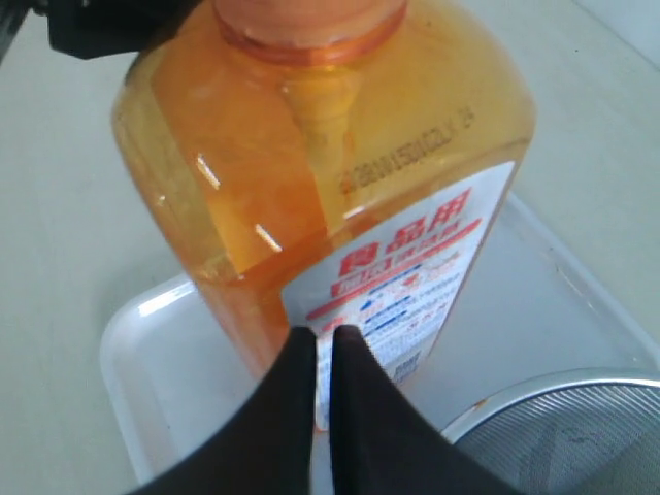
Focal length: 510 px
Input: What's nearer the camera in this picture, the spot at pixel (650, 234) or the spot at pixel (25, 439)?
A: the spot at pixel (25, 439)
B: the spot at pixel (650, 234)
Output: A: the spot at pixel (25, 439)
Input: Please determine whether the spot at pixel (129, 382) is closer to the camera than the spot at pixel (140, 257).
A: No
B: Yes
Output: B: Yes
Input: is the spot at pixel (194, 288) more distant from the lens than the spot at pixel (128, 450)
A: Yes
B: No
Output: A: Yes
